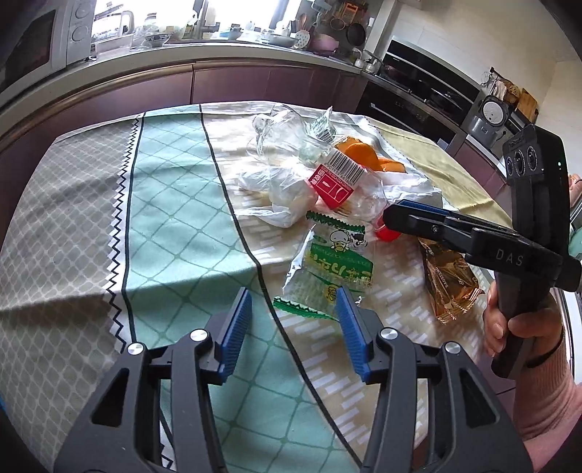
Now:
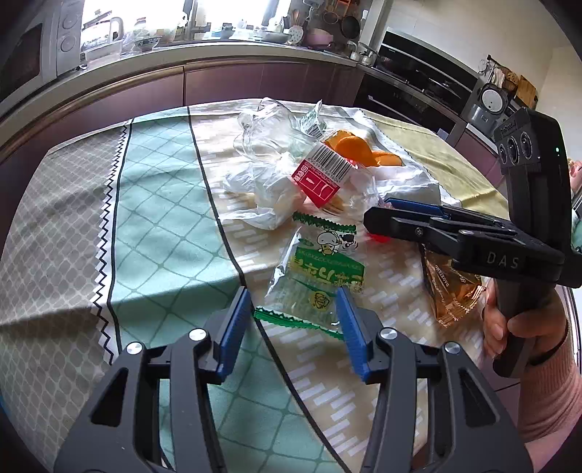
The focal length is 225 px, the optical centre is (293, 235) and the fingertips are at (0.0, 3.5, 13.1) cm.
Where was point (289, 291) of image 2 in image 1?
[304, 284]
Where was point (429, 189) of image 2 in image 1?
[432, 197]
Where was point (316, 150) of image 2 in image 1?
[331, 156]
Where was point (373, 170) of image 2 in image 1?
[381, 175]
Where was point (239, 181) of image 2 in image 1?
[255, 180]
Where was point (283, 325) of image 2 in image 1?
[300, 315]
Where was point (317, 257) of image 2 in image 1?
[330, 253]
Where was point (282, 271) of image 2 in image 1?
[298, 264]
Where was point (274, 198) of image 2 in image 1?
[289, 197]
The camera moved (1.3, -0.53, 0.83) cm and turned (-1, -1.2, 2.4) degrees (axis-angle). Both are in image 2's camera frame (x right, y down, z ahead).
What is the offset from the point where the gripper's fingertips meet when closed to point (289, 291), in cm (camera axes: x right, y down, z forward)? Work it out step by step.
Same point in image 1: (304, 284)
Lens distortion: small
With the camera's turn undone = (304, 284) rotated by (1, 1.2, -2.4) degrees = (311, 279)
Disparity in x = 311 - 289 = 22 px
Pixels from centre = 311 - 293 = 18 px
Depth = (focal length * move right - pixels from centre * move ahead) / disparity = (225 * 1.3 - 18 * 0.83) / 22 = (292.5 - 14.94) / 22 = 277.56 / 22 = 12.6 cm
Right of the camera = (x - centre x) * depth / focal length = (289 - 293) * 12.6 / 225 = -0.2 cm
Down from the camera = (y - centre y) * depth / focal length = (291 - 235) * 12.6 / 225 = 3.1 cm
From the fingertips = (right, down, depth) - fingertips = (-0.2, 3.1, 12.6) - (0.0, 3.5, 13.1) = (-0.2, -0.4, -0.5) cm
Between the fingers? yes
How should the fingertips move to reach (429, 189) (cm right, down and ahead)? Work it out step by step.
Same point in image 1: (432, 197)
Lens distortion: too large to triangulate
Depth ~ 18.6 cm
Right of the camera ~ 13.2 cm
Down from the camera ~ -4.5 cm
From the fingertips = (right, down, depth) - fingertips = (13.2, -4.5, 18.6) - (0.0, 3.5, 13.1) = (13.2, -8.0, 5.5) cm
Between the fingers? no
